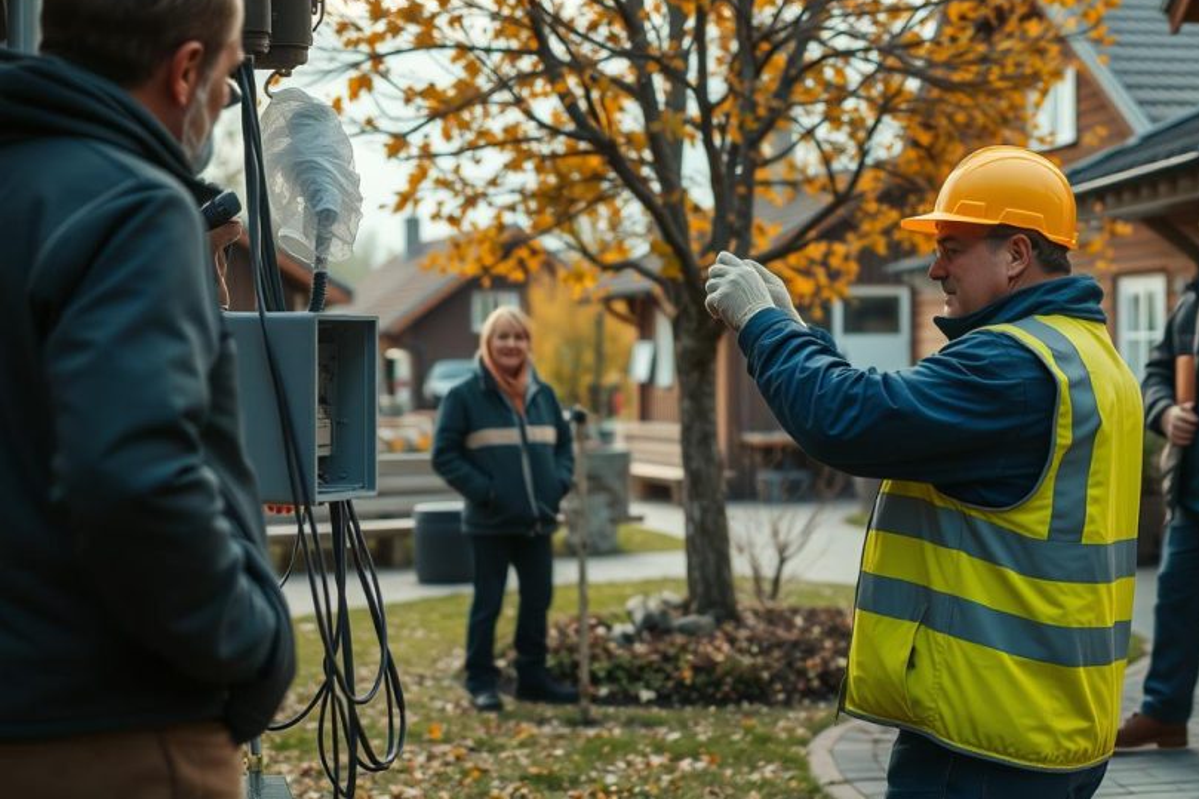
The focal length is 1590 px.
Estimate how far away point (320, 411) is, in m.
3.00
